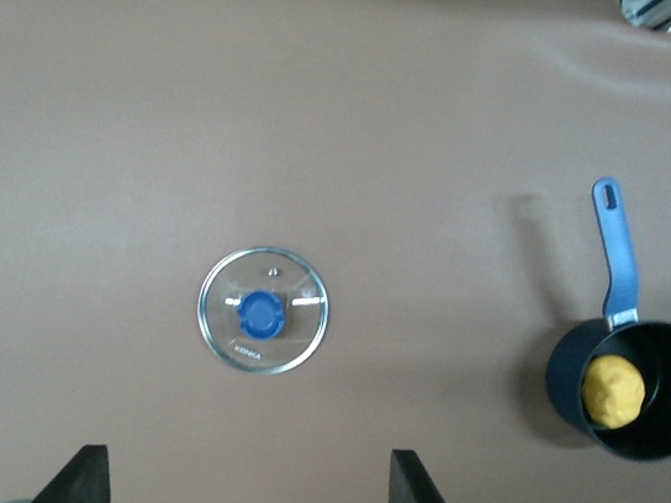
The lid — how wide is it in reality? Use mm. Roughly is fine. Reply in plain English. Side to side, the width of the lid is about 174mm.
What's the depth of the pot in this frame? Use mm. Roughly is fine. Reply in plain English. Seen from the camera, the pot lies at a depth of 583mm.
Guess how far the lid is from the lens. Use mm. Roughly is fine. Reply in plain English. From the look of it, the lid is 585mm from the camera.
